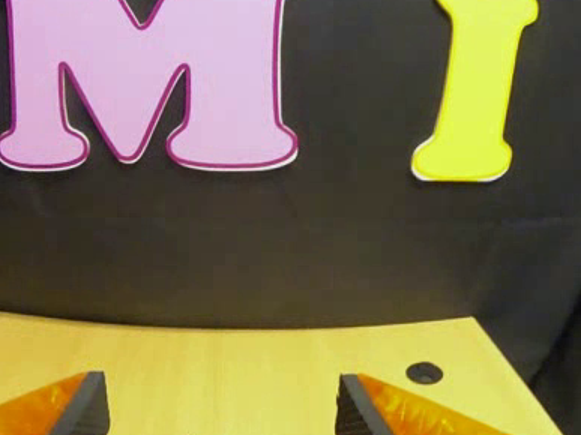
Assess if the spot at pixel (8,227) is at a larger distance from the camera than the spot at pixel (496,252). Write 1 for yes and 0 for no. 0
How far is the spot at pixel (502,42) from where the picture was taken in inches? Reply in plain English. The picture puts the spot at pixel (502,42) at a depth of 21.4 inches.
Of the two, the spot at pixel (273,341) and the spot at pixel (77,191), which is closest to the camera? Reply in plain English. Of the spot at pixel (273,341) and the spot at pixel (77,191), nearest the camera position is the spot at pixel (77,191).
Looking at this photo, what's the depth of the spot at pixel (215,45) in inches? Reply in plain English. The camera sees the spot at pixel (215,45) at a depth of 19.0 inches.
